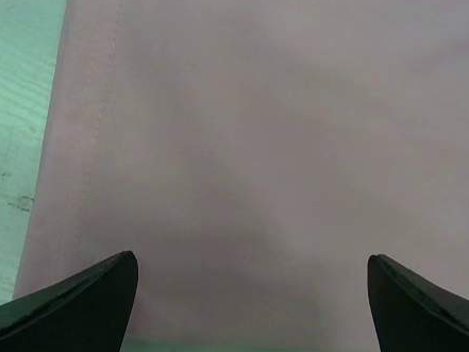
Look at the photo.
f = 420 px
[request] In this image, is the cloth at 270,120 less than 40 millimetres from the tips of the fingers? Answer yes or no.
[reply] No
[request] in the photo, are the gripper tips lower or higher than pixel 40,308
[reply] Higher
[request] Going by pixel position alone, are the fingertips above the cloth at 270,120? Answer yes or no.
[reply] No
